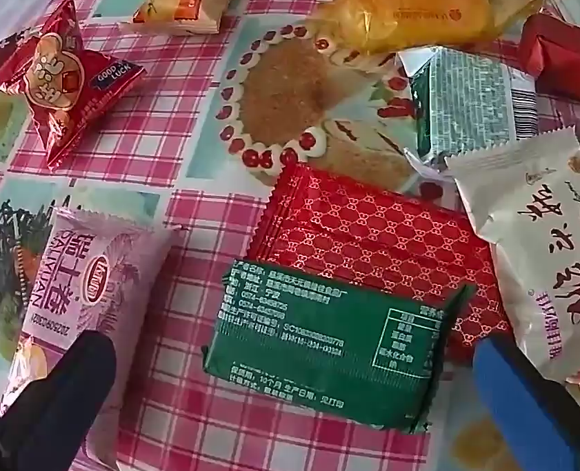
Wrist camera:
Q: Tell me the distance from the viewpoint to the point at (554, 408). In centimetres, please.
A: Roughly 7.2 cm.
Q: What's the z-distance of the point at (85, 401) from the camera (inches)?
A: Roughly 3.5 in.
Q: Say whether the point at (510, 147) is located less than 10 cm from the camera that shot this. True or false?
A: False.
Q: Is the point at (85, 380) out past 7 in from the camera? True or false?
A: False.
